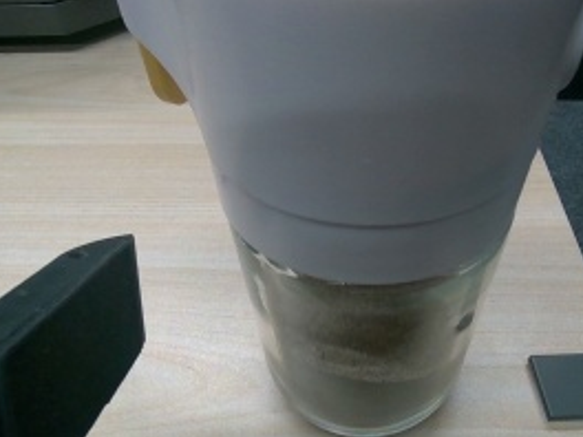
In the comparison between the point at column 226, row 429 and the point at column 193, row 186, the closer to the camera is the point at column 226, row 429.
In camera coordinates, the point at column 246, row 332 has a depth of 164 millimetres.
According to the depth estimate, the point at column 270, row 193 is 70 millimetres from the camera.
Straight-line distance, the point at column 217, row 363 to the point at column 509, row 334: 95 millimetres.
